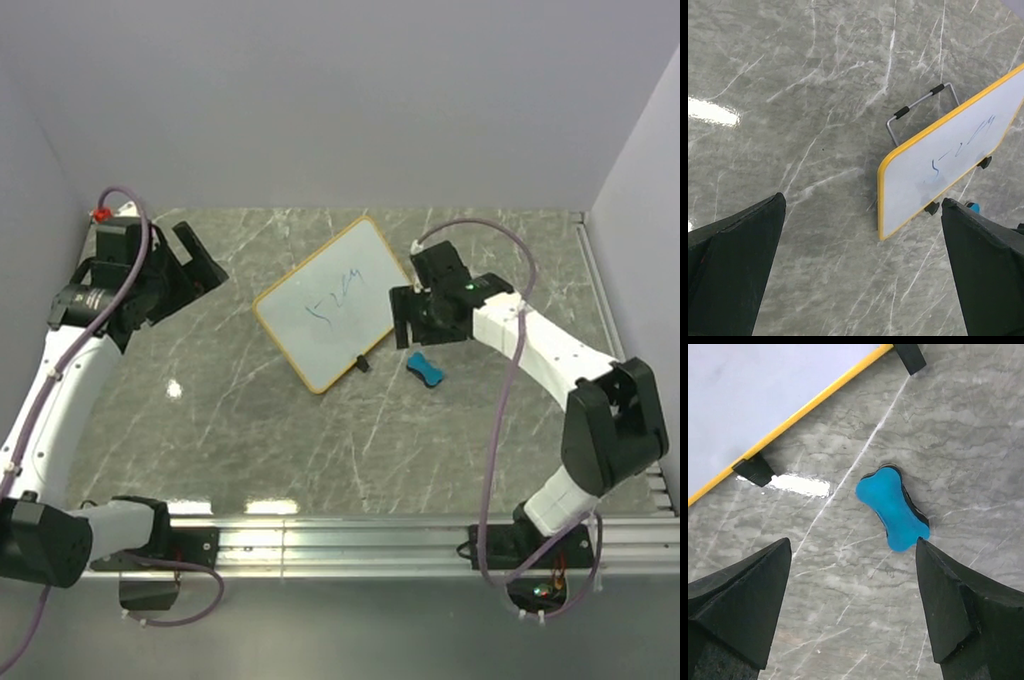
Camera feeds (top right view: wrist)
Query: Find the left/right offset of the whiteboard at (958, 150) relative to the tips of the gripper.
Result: 4.8 inches right, roughly.
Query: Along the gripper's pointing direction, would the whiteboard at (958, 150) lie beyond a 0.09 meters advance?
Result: yes
